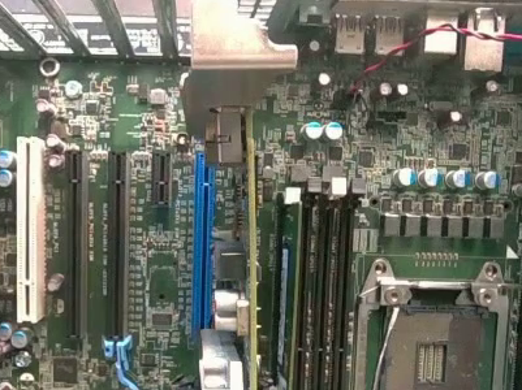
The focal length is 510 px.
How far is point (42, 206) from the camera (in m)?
0.24
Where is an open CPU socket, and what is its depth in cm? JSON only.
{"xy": [434, 354], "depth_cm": 25.5}
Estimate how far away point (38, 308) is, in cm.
24.1
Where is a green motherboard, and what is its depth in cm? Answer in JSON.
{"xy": [151, 302], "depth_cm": 25.2}
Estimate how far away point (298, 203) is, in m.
0.22
